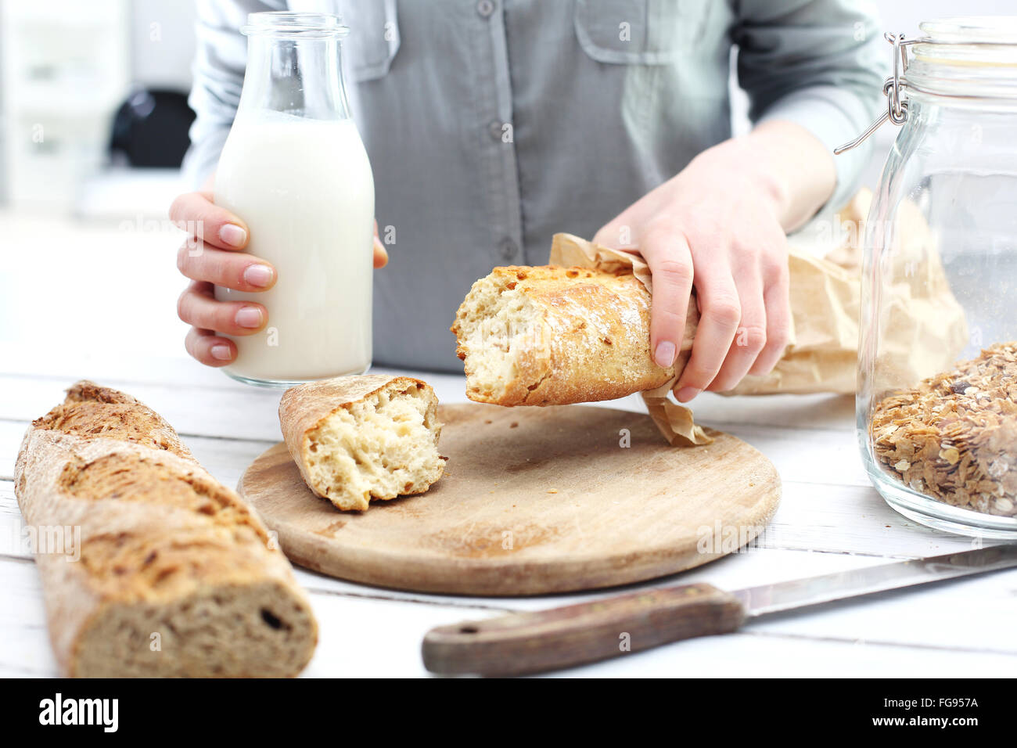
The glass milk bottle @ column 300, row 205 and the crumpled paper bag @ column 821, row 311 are 11.3 inches apart.
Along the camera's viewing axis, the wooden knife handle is 21.0 inches out.
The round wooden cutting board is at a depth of 25.4 inches.
